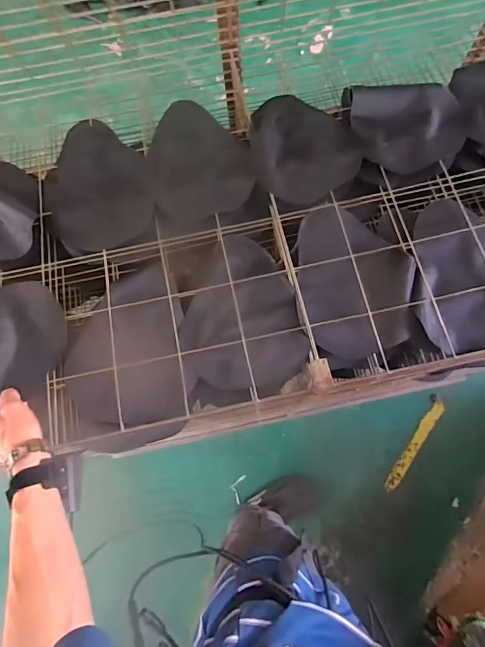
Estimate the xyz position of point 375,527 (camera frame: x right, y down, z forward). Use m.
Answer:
(0.443, 0.662, 1.410)

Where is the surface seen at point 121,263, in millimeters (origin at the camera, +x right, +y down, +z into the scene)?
(-207, -107, 661)

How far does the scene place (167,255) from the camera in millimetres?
654

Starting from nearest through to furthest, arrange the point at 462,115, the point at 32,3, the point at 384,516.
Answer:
1. the point at 32,3
2. the point at 462,115
3. the point at 384,516

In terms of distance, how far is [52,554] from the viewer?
445mm

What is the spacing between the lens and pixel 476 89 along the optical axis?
0.683 metres

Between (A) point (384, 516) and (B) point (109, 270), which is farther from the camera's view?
(A) point (384, 516)

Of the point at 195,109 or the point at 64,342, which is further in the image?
the point at 195,109

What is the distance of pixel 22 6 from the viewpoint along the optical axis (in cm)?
58.6

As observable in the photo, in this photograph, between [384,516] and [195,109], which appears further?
[384,516]

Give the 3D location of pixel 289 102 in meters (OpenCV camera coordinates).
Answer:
(0.091, -0.438, 0.719)

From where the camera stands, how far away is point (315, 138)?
0.693 m

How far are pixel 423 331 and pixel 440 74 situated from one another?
625 millimetres

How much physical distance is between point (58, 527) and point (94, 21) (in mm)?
797

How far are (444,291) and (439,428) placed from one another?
1042 millimetres

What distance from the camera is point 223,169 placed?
2.171ft

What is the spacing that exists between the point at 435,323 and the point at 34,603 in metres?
0.592

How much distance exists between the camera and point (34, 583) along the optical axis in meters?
0.421

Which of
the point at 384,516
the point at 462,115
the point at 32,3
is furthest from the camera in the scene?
the point at 384,516

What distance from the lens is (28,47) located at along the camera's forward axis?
0.659 m

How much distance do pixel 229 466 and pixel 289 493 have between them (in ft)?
0.751

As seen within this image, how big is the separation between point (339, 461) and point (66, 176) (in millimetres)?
1262

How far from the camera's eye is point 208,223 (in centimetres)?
65.7
